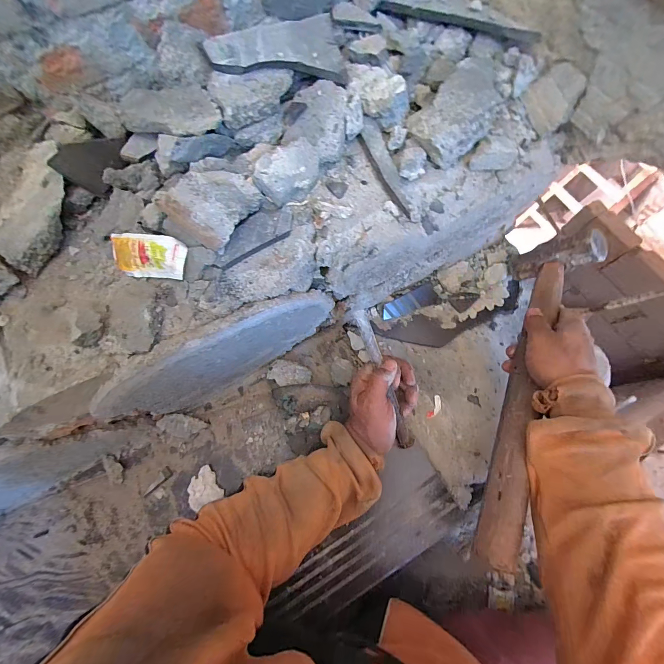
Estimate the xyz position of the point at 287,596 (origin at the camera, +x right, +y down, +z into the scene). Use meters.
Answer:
(-0.051, 0.302, 0.360)

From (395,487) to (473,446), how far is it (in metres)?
0.116

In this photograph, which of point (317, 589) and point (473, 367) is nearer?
point (317, 589)

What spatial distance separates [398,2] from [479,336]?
40.9 centimetres

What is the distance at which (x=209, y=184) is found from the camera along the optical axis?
10.49 inches

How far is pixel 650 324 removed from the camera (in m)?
1.660

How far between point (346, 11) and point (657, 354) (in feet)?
7.251

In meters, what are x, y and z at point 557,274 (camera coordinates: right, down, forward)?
(0.274, -0.070, 0.385)

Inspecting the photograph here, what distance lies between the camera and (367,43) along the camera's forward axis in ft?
1.096

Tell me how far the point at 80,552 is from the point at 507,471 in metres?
0.497

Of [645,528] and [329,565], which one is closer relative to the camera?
[645,528]

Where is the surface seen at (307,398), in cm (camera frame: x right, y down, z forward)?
(-3.1, 8.5, 40.5)

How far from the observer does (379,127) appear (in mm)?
327

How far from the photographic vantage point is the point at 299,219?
0.997ft

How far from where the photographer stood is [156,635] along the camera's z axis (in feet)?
0.609

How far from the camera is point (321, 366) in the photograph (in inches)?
17.44

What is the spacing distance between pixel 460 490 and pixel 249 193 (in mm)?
417

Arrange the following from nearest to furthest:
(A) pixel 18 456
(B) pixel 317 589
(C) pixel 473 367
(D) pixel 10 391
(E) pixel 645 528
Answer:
(E) pixel 645 528 < (D) pixel 10 391 < (A) pixel 18 456 < (B) pixel 317 589 < (C) pixel 473 367

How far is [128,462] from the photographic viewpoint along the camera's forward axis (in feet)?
1.334

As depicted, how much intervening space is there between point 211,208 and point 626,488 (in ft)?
1.325

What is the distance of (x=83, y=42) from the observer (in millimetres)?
300

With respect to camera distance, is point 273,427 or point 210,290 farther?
point 273,427

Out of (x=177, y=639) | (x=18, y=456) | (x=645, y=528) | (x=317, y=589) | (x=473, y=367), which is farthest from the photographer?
(x=473, y=367)
